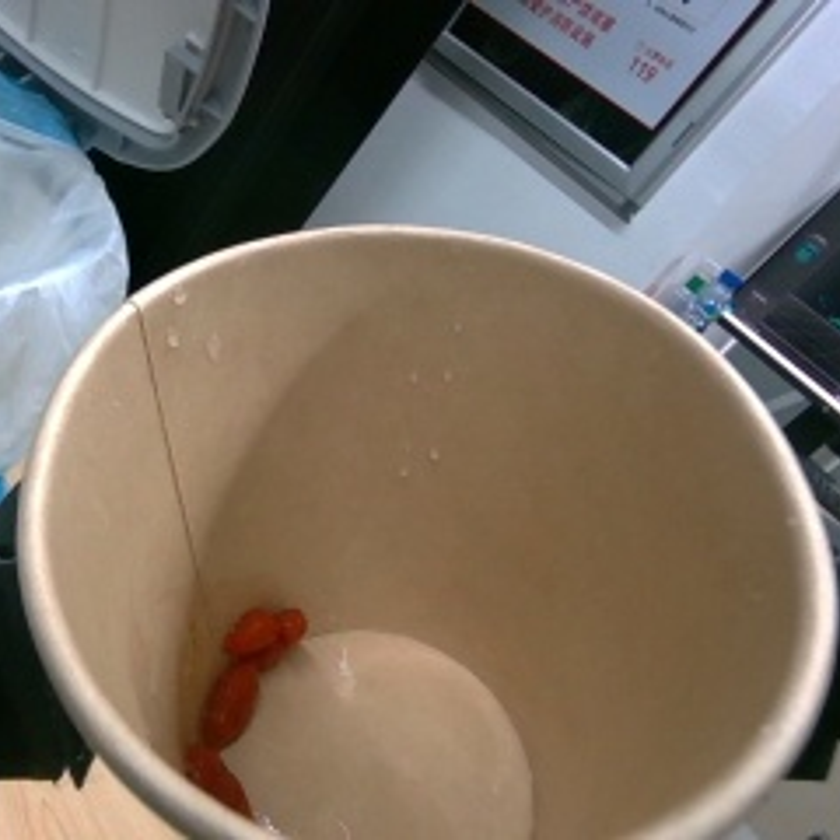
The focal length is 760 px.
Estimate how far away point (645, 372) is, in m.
0.088
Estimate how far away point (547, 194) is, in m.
1.423
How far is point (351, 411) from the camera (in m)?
0.116
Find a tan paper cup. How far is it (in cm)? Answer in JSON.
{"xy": [393, 432], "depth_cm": 11.9}
